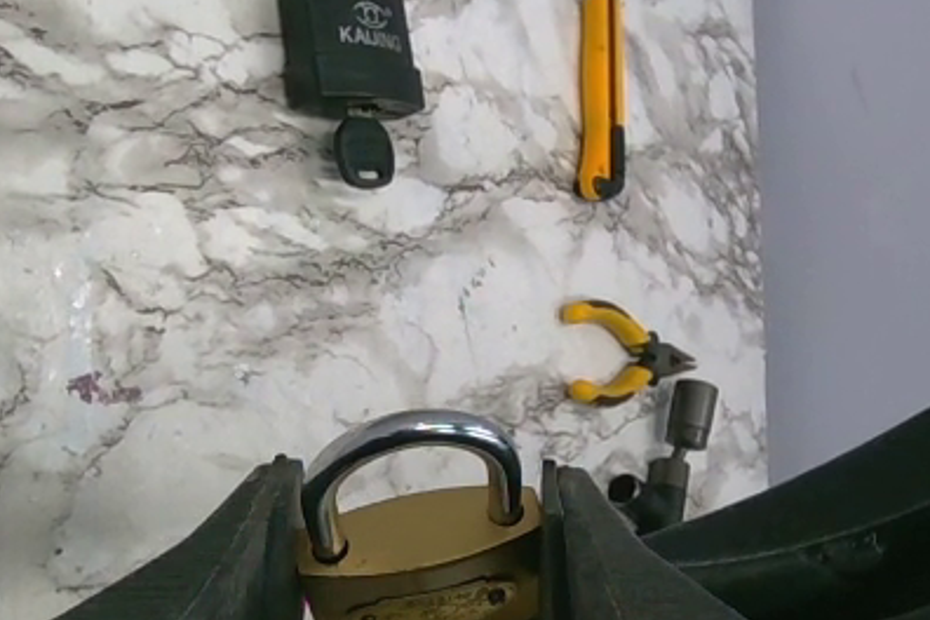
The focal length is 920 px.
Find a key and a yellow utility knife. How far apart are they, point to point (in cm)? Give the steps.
Key: at (360, 153), depth ≈ 36.0 cm
Yellow utility knife: at (595, 78), depth ≈ 52.6 cm
Offset across the image ≈ 14.1 cm
Depth offset = 52.6 - 36.0 = 16.6 cm
Total distance = √(offset across the image² + depth offset²) = √(14.1² + 16.6²) = 21.8 cm
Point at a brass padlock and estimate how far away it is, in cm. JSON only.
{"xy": [412, 585], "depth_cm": 12.7}
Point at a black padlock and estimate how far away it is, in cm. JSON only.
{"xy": [346, 45], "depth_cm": 34.7}
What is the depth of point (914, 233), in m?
0.705
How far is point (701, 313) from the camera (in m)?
0.653
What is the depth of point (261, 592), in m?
0.102
